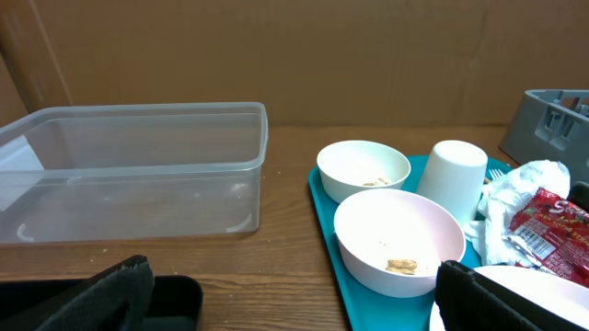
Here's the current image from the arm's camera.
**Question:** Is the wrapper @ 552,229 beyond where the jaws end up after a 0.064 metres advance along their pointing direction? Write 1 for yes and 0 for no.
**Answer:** 1

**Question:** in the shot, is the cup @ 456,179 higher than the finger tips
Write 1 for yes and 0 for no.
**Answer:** 1

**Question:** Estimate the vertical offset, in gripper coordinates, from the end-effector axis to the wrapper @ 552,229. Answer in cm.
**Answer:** down: 10.2 centimetres

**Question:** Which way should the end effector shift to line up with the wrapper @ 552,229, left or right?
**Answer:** right

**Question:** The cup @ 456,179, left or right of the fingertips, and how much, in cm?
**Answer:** right: 16.7 centimetres

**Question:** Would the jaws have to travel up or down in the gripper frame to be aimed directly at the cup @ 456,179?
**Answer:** down

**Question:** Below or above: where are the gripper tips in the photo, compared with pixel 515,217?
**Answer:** below

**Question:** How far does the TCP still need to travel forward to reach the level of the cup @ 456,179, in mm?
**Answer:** 201 millimetres

